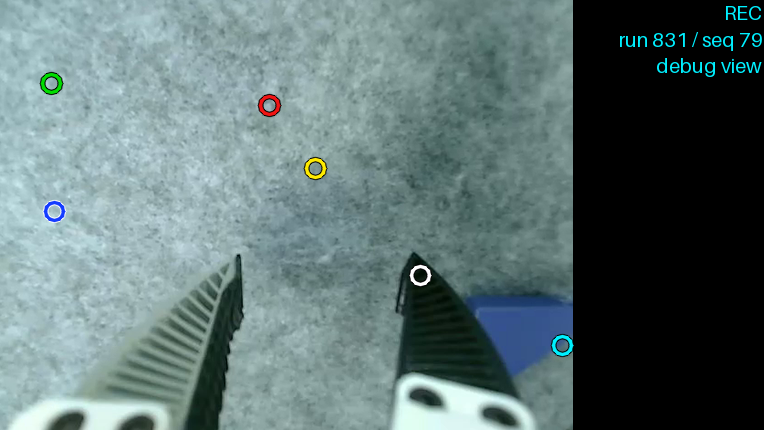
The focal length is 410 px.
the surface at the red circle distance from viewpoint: 12.0 centimetres
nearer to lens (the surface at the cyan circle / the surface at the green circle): the surface at the green circle
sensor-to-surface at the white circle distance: 10.9 centimetres
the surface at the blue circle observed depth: 12.7 centimetres
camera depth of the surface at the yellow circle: 12.7 centimetres
